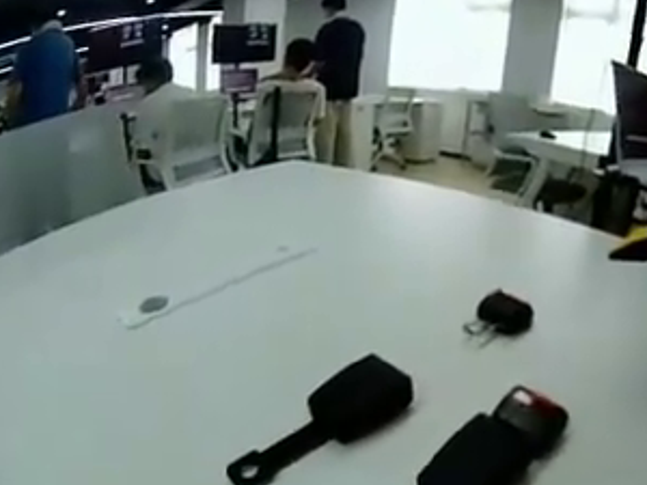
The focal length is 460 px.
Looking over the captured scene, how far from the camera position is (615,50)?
3.151 meters

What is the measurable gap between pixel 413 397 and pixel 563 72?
416.7 centimetres

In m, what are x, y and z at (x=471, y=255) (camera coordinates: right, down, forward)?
(0.206, 0.016, 0.615)

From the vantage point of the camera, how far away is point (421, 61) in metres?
4.701

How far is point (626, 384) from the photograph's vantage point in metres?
0.331

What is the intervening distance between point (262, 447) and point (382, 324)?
19.5 cm

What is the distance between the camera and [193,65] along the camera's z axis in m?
5.964

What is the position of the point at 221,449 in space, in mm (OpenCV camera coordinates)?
(-84, 148, 313)

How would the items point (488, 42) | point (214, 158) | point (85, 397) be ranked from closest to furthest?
point (85, 397), point (214, 158), point (488, 42)

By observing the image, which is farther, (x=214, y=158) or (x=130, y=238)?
(x=214, y=158)

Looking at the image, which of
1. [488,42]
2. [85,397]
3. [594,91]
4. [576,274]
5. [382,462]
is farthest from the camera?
[488,42]

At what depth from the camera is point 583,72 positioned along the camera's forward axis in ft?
11.162

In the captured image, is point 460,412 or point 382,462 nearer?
point 382,462

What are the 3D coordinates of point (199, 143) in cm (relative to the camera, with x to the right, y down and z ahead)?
(-71.8, -56.6, 248.3)

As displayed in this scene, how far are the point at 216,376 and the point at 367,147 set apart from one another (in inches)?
144.50

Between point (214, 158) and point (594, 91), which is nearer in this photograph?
point (214, 158)

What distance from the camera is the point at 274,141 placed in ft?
9.367

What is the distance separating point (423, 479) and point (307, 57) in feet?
10.011

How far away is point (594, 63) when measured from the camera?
130.79 inches

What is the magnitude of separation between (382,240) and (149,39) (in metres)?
3.543

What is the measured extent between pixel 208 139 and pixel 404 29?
3.308 metres

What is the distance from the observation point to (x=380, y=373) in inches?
13.24

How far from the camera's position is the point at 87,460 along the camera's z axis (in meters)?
0.306
